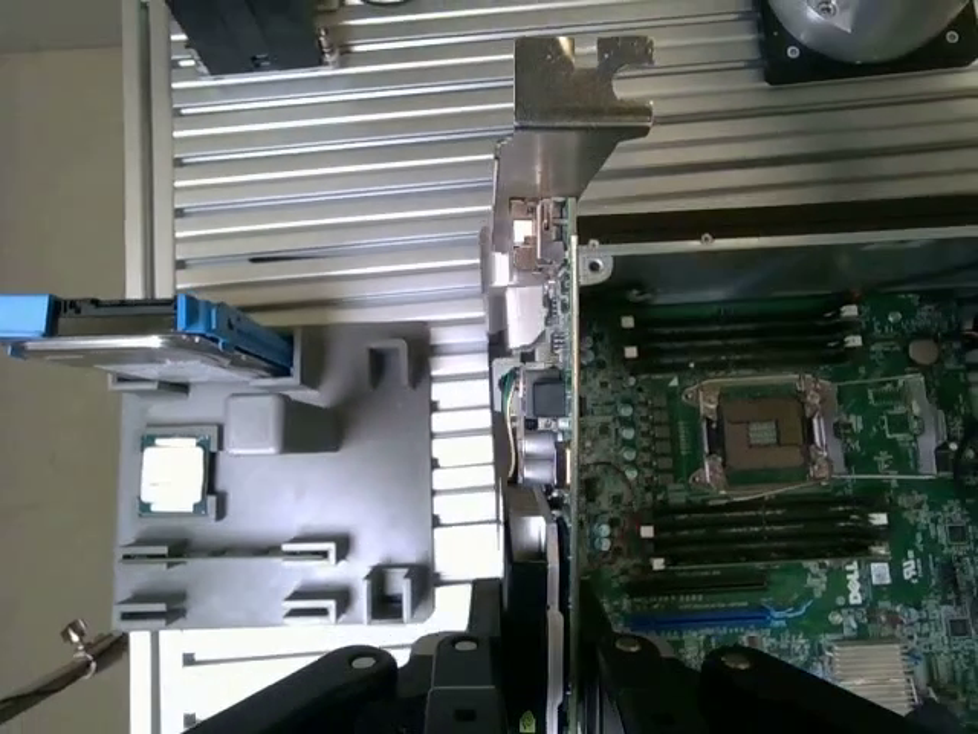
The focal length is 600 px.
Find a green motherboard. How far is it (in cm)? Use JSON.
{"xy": [780, 488], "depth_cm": 39.4}
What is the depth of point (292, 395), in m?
0.420
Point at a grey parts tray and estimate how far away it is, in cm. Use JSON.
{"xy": [307, 531], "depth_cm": 41.1}
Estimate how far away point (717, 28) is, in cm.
46.3
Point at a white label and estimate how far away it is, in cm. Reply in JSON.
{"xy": [877, 569], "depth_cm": 38.8}
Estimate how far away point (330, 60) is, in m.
0.445
